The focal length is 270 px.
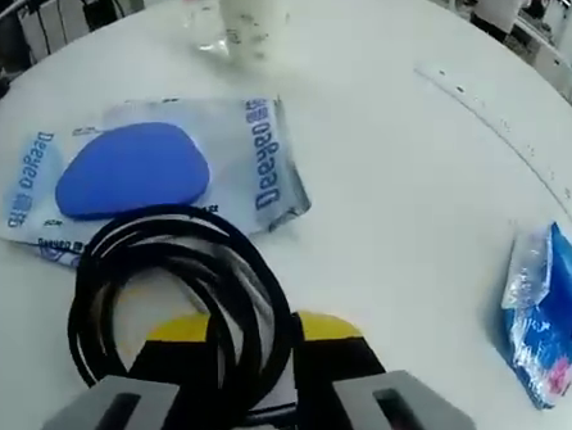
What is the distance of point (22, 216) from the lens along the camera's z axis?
0.120 metres

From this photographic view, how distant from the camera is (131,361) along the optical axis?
0.104 m

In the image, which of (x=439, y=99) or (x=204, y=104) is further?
(x=439, y=99)

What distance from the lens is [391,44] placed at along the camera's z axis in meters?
0.300

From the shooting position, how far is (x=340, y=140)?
18.8cm

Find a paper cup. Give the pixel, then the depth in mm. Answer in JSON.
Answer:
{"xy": [252, 18], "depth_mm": 177}

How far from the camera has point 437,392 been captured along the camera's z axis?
0.106 metres

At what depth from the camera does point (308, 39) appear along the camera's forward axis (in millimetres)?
279

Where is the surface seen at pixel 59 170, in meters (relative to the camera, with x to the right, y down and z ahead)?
(-0.164, -0.031, 0.146)

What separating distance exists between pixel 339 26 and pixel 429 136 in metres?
0.235

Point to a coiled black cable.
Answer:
[178,281]

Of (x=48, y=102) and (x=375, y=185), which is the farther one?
(x=48, y=102)

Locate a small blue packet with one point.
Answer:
(557, 313)

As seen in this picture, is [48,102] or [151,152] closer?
[151,152]

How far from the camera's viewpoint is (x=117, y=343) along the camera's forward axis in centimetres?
10.7

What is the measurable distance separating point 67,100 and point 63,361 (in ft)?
0.864

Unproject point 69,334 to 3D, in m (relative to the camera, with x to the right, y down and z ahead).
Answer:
(-0.107, 0.064, 0.096)

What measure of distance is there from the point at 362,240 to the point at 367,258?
0.011 meters

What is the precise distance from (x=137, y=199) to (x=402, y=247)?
0.510 feet

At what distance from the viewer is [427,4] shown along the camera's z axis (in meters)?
0.536
